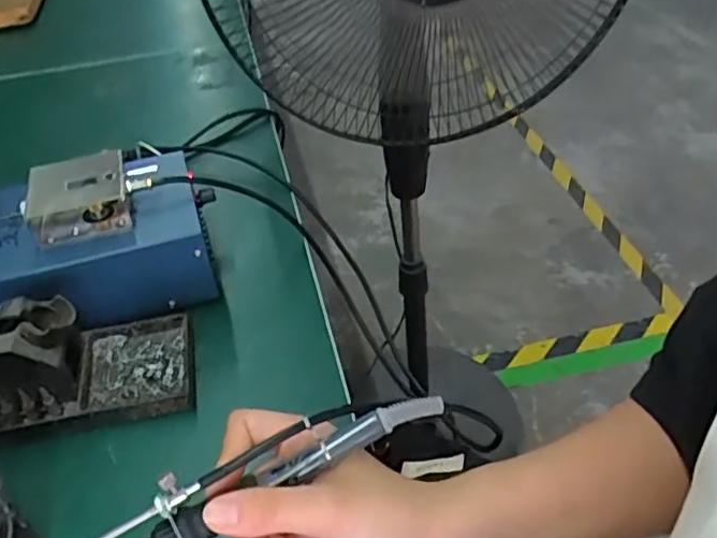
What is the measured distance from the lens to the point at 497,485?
1.130 feet

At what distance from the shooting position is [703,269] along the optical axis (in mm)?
1569

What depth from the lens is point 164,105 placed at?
2.743ft

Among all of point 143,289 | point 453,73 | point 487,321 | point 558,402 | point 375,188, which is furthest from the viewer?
point 375,188

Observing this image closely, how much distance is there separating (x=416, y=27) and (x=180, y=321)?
1.176 feet

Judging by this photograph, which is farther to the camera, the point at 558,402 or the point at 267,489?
the point at 558,402

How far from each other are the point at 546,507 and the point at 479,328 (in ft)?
3.73

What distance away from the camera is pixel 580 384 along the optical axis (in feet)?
4.43

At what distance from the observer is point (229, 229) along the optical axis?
23.09 inches

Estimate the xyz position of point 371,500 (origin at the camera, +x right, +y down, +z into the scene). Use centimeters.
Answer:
(0.6, 10.8, 31.5)

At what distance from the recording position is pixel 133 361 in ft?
1.50

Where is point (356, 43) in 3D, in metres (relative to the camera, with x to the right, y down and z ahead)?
(-0.002, -0.211, 0.624)

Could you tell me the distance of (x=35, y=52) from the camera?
901 millimetres

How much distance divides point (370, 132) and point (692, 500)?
0.50m

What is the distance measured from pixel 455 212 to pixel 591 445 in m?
1.46

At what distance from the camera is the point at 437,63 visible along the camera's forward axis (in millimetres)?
696

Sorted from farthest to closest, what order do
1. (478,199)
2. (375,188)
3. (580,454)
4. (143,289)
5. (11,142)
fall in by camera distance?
(375,188), (478,199), (11,142), (143,289), (580,454)

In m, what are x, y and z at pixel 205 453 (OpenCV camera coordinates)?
(-0.100, 0.120, 0.437)

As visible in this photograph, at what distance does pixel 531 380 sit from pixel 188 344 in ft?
3.40

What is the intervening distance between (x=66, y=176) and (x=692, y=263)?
1481 mm

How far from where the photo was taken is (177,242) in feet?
1.50

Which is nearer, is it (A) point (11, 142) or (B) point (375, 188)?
(A) point (11, 142)

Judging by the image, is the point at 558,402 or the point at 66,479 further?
the point at 558,402
